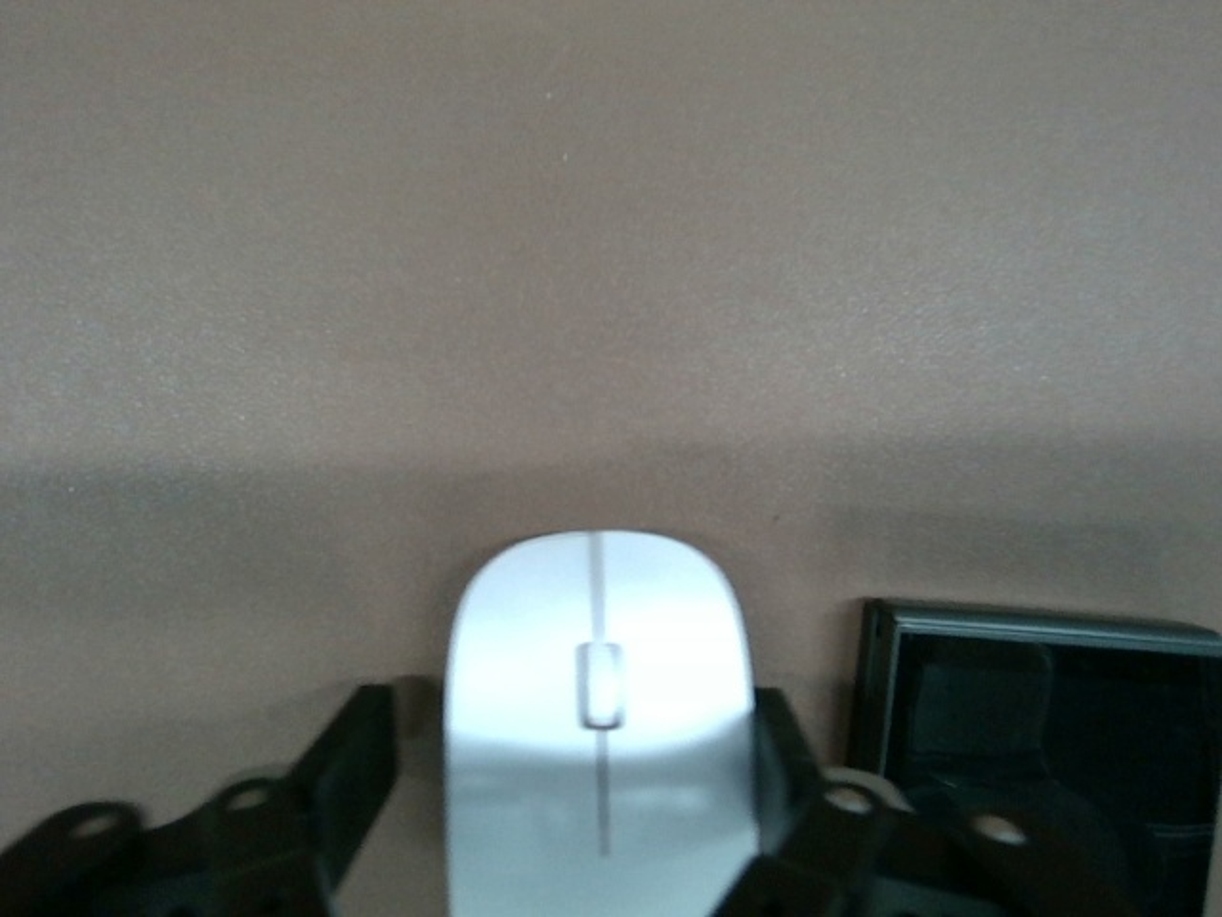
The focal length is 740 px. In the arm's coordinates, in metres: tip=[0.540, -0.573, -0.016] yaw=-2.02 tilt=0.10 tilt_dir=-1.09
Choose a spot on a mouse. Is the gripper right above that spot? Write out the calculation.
Mouse: at (600, 698)
Going straight down, the gripper lands at: (570, 746)
Offset right in the picture ≈ 0.006 m
Offset up in the picture ≈ 0.023 m
Picture right, in the arm's axes = (cos(yaw), sin(yaw)) = (cos(-2.02), sin(-2.02)) = (-0.434, -0.901)
Picture up, in the arm's axes = (-sin(yaw), cos(yaw)) = (0.901, -0.434)
Move = offset right · picture right + offset up · picture up = 0.006 · (-0.434, -0.901) + 0.023 · (0.901, -0.434) = (0.018, -0.015) m
New position = tip + move = (0.540, -0.573) + (0.018, -0.015) = (0.558, -0.588) m
Length of the move = √(0.018² + (-0.015)²) = 0.023 m
Lined up (within 0.02 m)? 0.023 ≥ 0.02, so no
